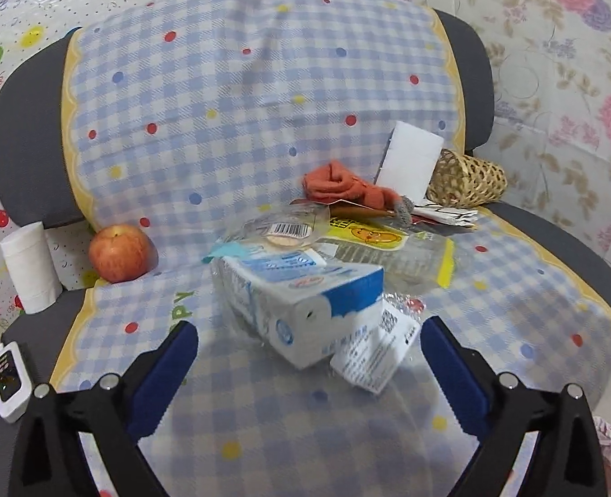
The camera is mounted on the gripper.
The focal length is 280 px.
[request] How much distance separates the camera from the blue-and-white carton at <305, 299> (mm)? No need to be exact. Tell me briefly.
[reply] 129 mm, roughly.
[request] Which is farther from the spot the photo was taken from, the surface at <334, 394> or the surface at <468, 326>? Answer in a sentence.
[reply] I think the surface at <468, 326>.
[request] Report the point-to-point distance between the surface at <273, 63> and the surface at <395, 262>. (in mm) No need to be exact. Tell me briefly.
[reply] Approximately 266 mm.
